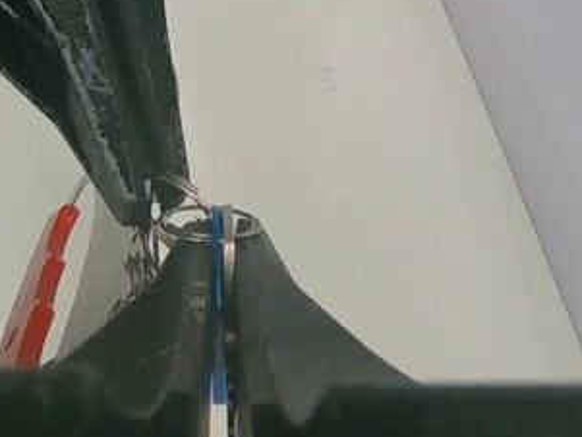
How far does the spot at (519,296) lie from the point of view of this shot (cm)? 76
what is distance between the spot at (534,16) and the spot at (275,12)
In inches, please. 11
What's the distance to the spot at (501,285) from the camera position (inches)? 30
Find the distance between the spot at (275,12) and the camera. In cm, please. 72
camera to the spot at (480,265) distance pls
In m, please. 0.75
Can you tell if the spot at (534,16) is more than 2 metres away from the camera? no
